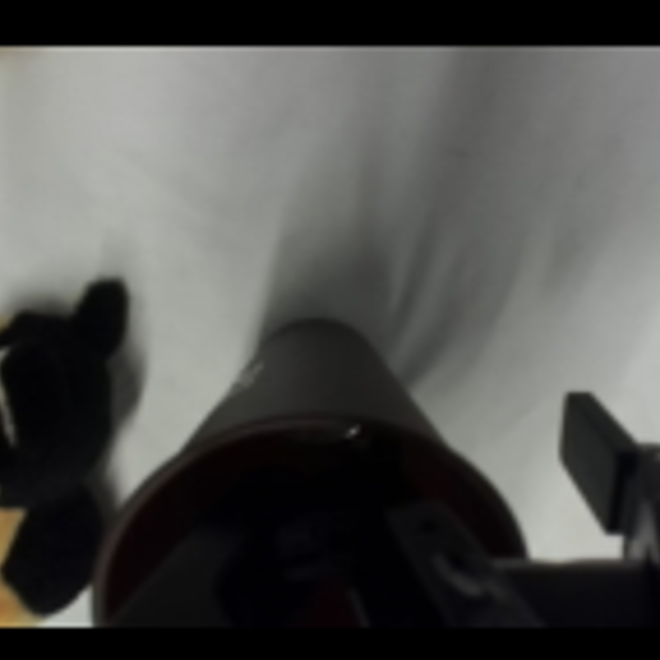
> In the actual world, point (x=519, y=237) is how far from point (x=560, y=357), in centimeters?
5.8 cm
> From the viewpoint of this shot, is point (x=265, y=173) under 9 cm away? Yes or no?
no
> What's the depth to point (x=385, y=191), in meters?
0.221 m
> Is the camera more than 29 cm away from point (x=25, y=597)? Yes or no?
no
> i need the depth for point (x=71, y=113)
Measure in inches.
8.4 in
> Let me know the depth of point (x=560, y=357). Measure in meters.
0.239 m
